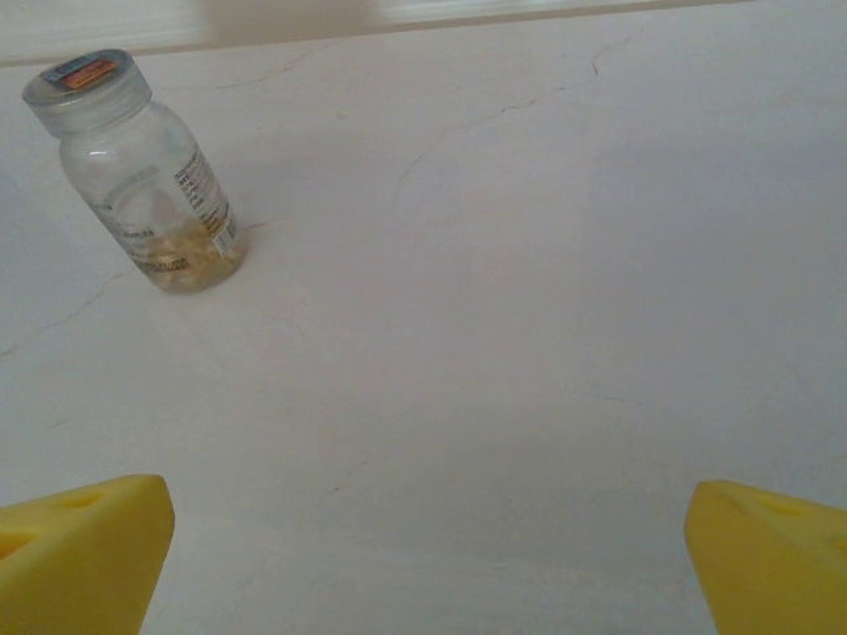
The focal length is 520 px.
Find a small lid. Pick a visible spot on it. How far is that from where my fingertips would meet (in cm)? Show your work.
Where the fingertips would meet: at (428, 503), depth ≈ 9.4 cm
Small lid: at (95, 89), depth ≈ 17.9 cm
Forward = object depth - fingertip depth = 17.9 - 9.4 = 8.5 cm
Right of the fingertips ≈ -11.4 cm
Down from the fingertips ≈ -11.3 cm
Distance = √(forward² + right² + down²) = √(8.5² + (-11.4)² + (-11.3)²) = 18.2 cm
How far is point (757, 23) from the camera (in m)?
0.322
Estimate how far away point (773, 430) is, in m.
0.164
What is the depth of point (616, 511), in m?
0.156
